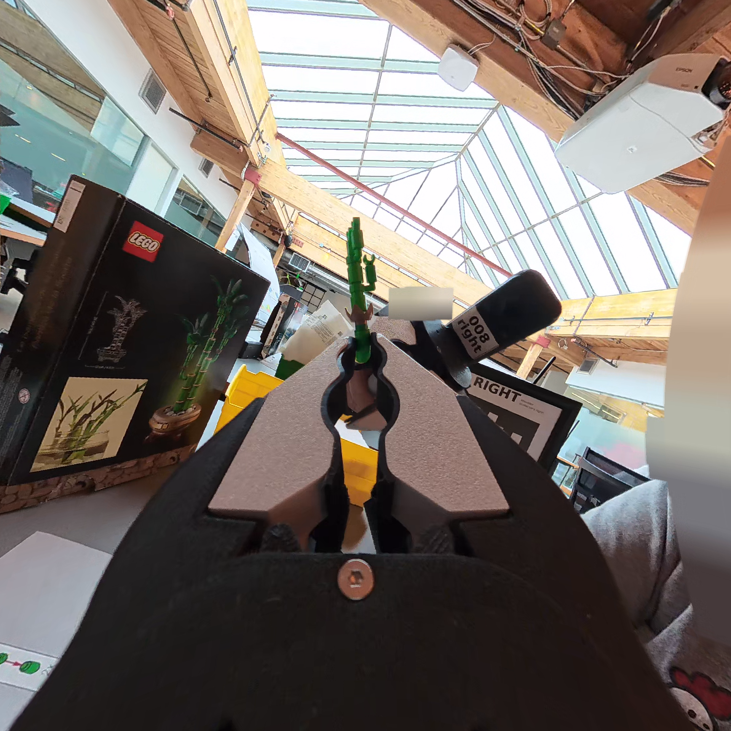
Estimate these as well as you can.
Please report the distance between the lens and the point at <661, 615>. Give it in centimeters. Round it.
30 cm, roughly.
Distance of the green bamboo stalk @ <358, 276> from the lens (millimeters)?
146 mm from the camera.
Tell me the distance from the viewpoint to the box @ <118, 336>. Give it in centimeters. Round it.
Depth: 26 cm.
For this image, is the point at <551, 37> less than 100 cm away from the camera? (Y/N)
N
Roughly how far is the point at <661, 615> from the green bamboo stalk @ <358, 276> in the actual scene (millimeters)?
Straight line: 438 mm.
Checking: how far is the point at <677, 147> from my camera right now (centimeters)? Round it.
Somewhere near 159 cm.
